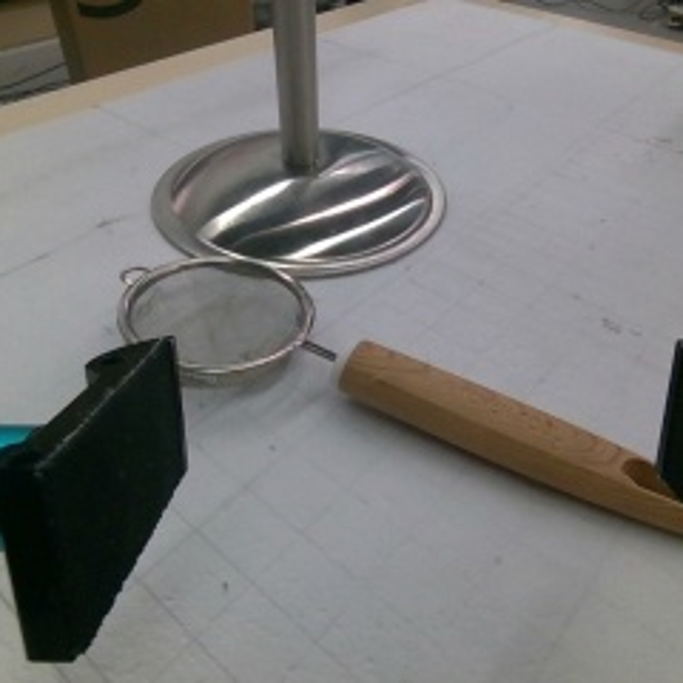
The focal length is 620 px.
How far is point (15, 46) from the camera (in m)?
2.279
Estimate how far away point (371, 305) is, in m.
0.256
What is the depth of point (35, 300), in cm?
24.9
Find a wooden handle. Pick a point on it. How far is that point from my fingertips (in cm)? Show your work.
Where the fingertips would meet: pixel (414, 382), depth ≈ 11.4 cm
Wooden handle: pixel (496, 428), depth ≈ 18.9 cm
Ahead = object depth - fingertip depth = 18.9 - 11.4 = 7.5 cm
Right of the fingertips ≈ 3.2 cm
Down from the fingertips ≈ 1.9 cm
Straight-line distance = √(ahead² + right² + down²) = √(7.5² + 3.2² + 1.9²) = 8.4 cm
